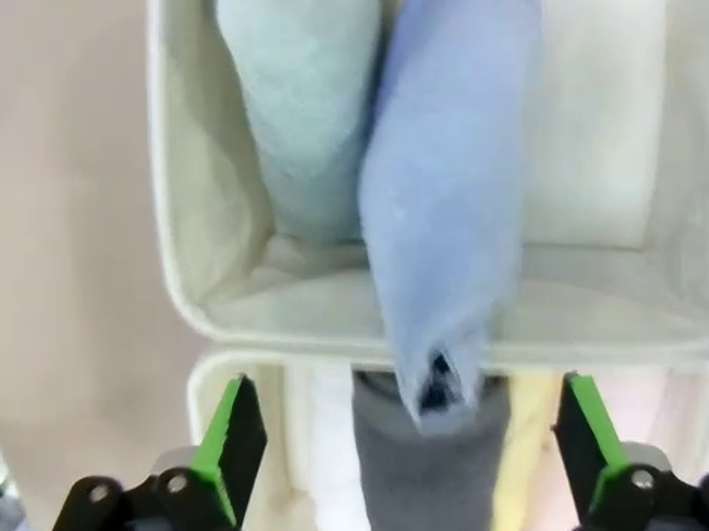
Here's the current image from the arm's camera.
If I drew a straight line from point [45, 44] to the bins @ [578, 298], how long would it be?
Looks like 40.7 centimetres.
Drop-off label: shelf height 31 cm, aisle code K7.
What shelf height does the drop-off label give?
The label gives a shelf height of 31 cm.
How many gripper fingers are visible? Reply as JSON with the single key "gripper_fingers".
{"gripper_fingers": 2}
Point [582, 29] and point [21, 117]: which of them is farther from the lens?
Point [21, 117], it's more distant.
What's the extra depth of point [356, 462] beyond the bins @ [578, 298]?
Something like 6.3 centimetres.
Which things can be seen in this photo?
The photo shows pale bins, rolled or folded cloths in several colours, and the two fingers of a gripper.
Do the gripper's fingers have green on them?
Yes, both of the gripper's fingers have green on them.
